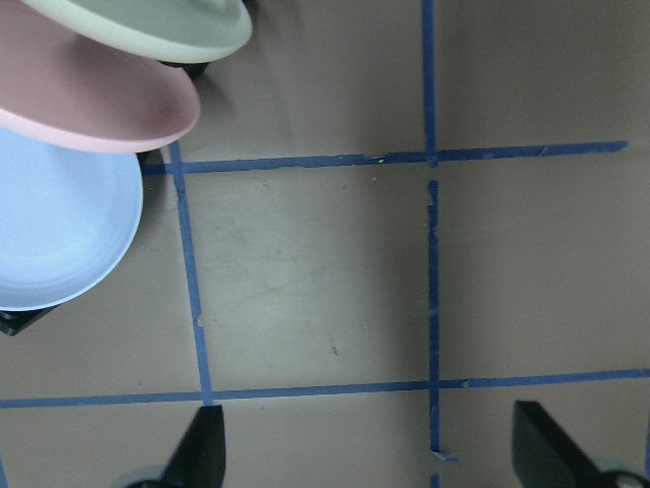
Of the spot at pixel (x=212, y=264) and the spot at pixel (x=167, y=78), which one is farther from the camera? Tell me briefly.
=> Probably the spot at pixel (x=212, y=264).
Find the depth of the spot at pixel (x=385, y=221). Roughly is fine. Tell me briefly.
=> The depth is 465 mm.
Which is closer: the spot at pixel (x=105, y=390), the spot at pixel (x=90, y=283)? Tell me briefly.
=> Looks like the spot at pixel (x=90, y=283).
